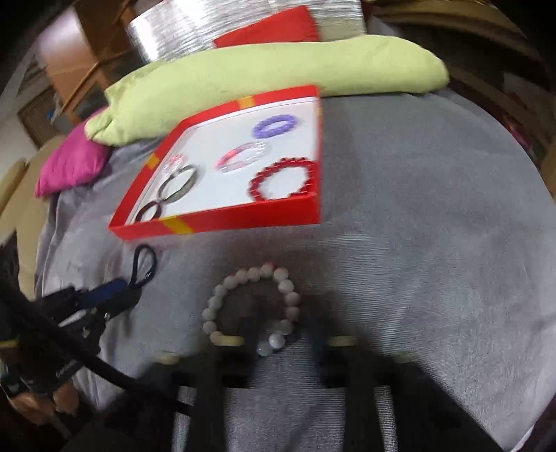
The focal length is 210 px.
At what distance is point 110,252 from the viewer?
0.23m

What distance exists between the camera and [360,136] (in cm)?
21.4

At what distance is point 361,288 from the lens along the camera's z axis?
0.13 meters

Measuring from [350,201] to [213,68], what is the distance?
344 mm

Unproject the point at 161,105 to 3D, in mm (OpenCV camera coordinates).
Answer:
(-246, -284, 314)

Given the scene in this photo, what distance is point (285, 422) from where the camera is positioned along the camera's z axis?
9.3cm

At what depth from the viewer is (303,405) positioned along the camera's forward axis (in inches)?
3.84

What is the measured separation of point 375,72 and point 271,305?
1.187 ft

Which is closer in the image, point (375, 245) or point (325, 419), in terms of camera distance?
point (325, 419)

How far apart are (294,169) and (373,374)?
0.585ft

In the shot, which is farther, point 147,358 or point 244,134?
point 244,134

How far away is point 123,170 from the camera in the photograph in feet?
1.38

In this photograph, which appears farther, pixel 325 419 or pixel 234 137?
pixel 234 137

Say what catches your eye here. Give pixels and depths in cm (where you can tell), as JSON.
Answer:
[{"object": "white bead bracelet", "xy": [250, 306]}, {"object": "black loop band", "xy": [144, 262]}, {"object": "red tray", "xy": [226, 222], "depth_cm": 16.9}]

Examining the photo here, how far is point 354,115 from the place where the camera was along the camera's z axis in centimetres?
24.6

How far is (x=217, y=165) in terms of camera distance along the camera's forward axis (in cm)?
23.2

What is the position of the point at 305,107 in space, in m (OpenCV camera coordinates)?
(0.035, -0.209, 0.275)

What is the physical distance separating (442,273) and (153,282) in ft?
0.78
